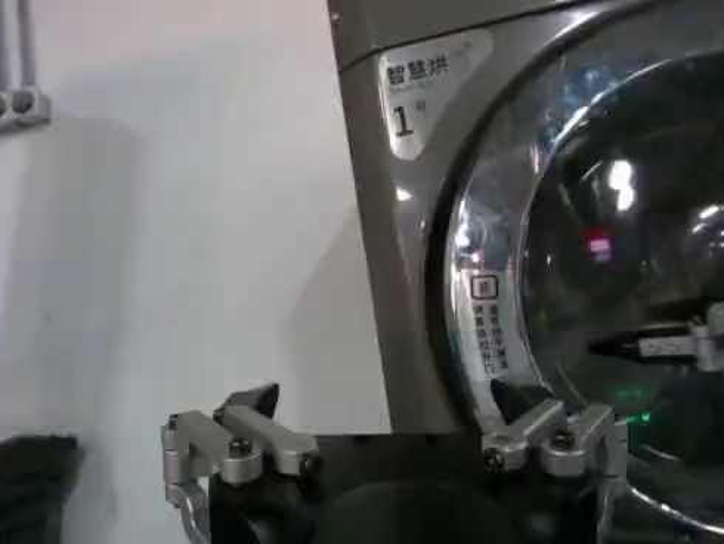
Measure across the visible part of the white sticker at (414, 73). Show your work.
True span: about 8.8 cm
Endpoints: (385, 53), (450, 99)
Apparent span = sqrt((450 - 385)^2 + (99 - 53)^2) = 80 px
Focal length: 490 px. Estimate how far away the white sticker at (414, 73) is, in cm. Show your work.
Depth = focal length * true span / apparent span = 490 * 8.8 / 80 = 53.9 cm
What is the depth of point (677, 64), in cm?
46.5
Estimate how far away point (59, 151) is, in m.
1.432
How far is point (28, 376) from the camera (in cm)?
136.3
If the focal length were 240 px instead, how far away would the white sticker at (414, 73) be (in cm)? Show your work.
Depth = focal length * true span / apparent span = 240 * 8.8 / 80 = 26.4 cm
